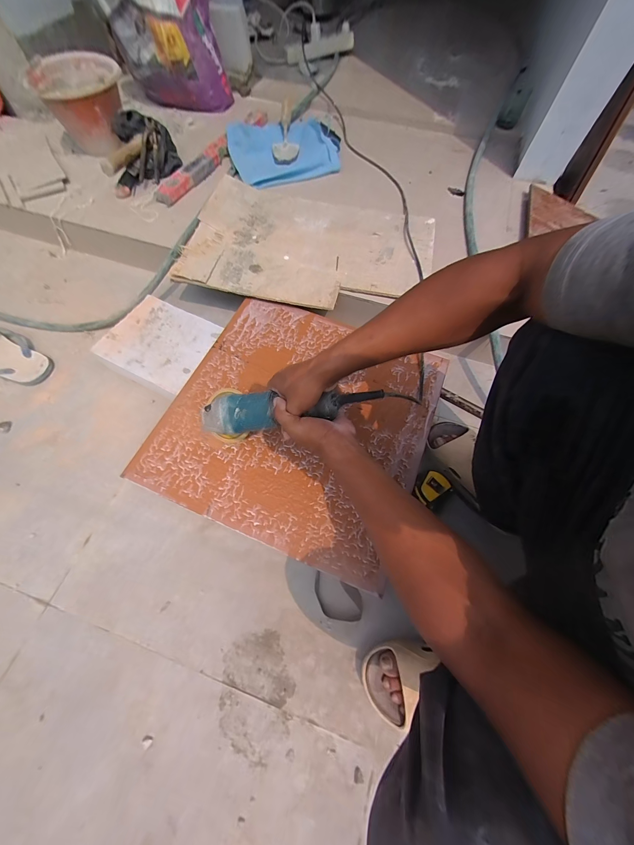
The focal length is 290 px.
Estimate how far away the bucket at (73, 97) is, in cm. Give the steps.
Endpoints: (90, 51), (90, 155)
True size ≈ 31.5 cm
Apparent size = 155 - 51 = 104 px
Distance = focal length · true size / apparent size = 290 · 31.5 / 104 = 87.8 cm
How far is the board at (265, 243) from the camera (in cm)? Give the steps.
Endpoints: (181, 251), (341, 287)
True size ≈ 42.2 cm
Apparent size = √((341 - 181)² + (287 - 251)²) = 164 px
Distance = focal length · true size / apparent size = 290 · 42.2 / 164 = 74.6 cm
